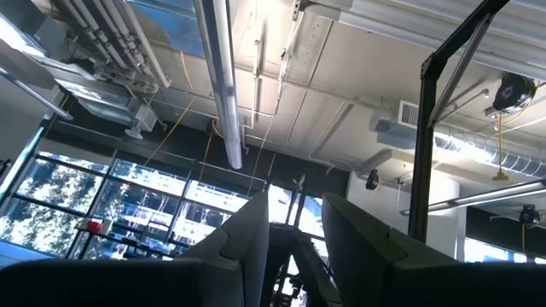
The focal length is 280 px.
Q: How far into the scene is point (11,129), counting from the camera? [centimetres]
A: 341 centimetres
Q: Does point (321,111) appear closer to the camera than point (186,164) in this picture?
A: yes
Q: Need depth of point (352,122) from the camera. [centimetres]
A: 308 centimetres
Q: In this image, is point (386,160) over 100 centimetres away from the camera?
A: yes
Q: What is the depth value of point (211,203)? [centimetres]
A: 380 centimetres
